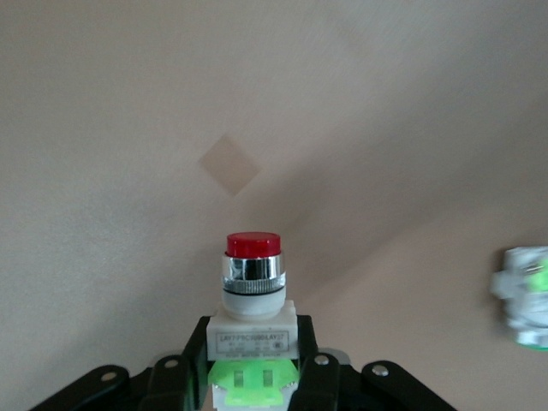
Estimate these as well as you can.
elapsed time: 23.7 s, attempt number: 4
1. Which lies at a shorter distance from the camera: the red button at (253,296) or pixel (383,332)?
That's the red button at (253,296).
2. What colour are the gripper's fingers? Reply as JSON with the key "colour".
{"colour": "black"}
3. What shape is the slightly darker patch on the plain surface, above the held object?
A diamond
4. What's the range from the camera to pixel (433,145)?
196 millimetres.
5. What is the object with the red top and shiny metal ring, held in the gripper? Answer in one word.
Button
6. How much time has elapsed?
23.7 s
